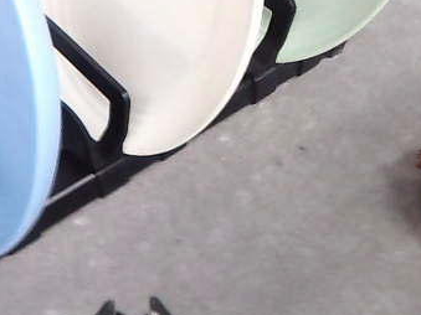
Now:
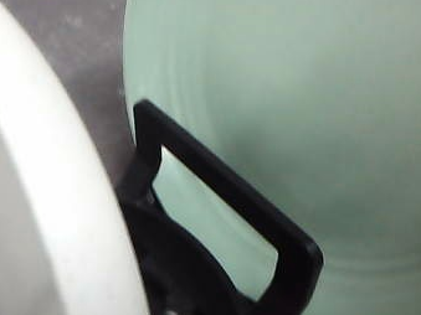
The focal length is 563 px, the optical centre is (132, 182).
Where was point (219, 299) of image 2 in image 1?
hidden
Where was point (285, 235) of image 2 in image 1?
out of view
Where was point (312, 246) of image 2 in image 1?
[291, 1]
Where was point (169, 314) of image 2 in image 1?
on the gripper
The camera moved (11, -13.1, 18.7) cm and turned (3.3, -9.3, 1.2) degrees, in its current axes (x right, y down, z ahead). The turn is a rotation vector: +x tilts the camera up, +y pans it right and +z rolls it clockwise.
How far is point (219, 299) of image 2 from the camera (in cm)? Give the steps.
In image 1: hidden, so can't triangulate
Estimated depth ≈ 24.5 cm
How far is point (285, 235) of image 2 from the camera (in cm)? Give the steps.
In image 1: out of view, so can't triangulate
Estimated depth ≈ 20.1 cm
